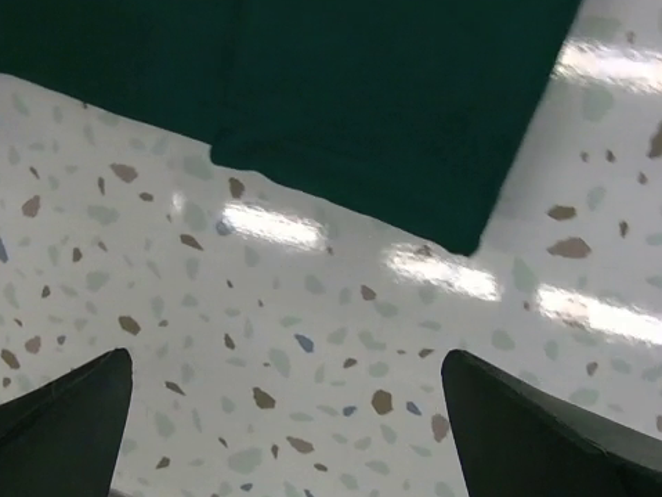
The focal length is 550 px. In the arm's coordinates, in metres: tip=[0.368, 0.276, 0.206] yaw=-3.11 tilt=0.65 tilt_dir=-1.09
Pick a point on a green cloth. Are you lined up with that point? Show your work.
Green cloth: pixel (373, 85)
Going straight down, the gripper lands at: (393, 237)
Offset right in the picture ~ -0.008 m
Offset up in the picture ~ 0.082 m
Picture right, in the arm's axes = (cos(yaw), sin(yaw)) = (cos(-3.11), sin(-3.11)) = (-1.000, -0.032)
Picture up, in the arm's axes = (-sin(yaw), cos(yaw)) = (0.032, -1.000)
Move = offset right * picture right + offset up * picture up = -0.008 * (-1.000, -0.032) + 0.082 * (0.032, -1.000) = (0.011, -0.082) m
Target = tip + move = (0.368, 0.276) + (0.011, -0.082) = (0.379, 0.194) m
Distance to move = sqrt(0.011**2 + (-0.082)**2) = 0.083 m
Lined up (within 0.02 m)? 0.083 >= 0.02, so no
